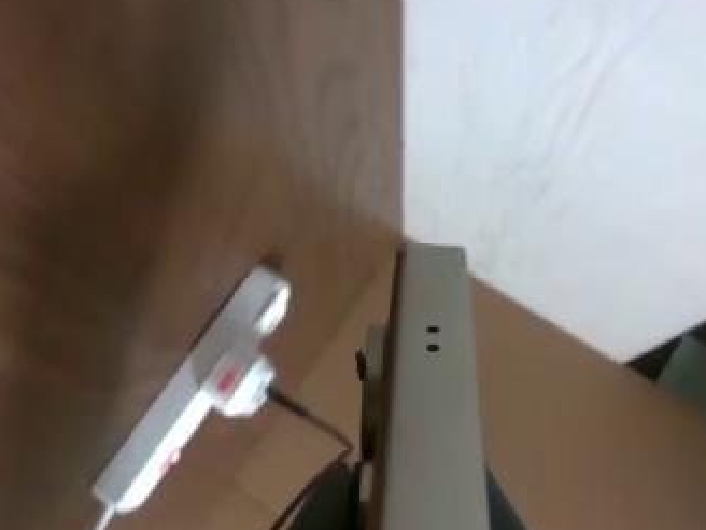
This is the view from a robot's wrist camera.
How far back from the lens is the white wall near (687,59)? about 0.394 m
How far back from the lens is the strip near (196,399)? about 0.556 m
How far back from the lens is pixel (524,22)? about 0.459 m
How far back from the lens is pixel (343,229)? about 0.752 m
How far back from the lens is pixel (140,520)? about 0.680 m
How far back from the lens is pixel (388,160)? about 0.756 m
